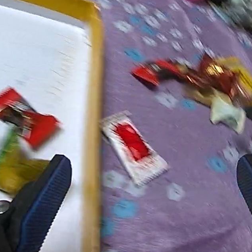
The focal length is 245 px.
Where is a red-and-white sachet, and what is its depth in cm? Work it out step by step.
Pixel: (136, 150)
Edges: (117, 155), (144, 139)
Apparent size = √((144 - 117)² + (155 - 139)²) = 31 px
Physical size ≈ 3.0 cm
Distance from the camera = focal length × physical size / apparent size = 245 × 3.0 / 31 = 23.7 cm
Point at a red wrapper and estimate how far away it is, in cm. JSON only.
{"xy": [23, 118], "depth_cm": 18.1}
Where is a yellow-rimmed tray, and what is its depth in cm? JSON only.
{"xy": [94, 70], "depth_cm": 23.4}
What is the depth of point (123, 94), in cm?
27.5
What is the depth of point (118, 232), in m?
0.170
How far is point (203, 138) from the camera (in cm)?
28.2
